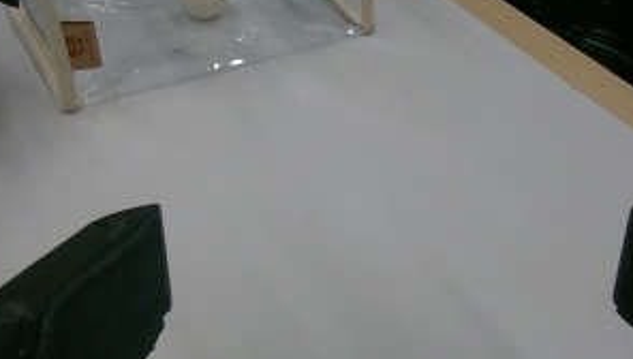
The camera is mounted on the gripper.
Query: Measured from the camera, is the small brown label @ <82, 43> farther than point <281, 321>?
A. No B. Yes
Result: B
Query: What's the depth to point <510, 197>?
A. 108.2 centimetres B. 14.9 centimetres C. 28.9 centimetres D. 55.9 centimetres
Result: C
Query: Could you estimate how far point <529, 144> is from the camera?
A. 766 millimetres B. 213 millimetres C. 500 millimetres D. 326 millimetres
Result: D
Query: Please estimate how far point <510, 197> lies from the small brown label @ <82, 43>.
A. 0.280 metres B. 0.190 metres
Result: A
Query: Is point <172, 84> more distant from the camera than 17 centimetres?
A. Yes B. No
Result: A
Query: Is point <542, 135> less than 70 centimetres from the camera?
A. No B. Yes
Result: B
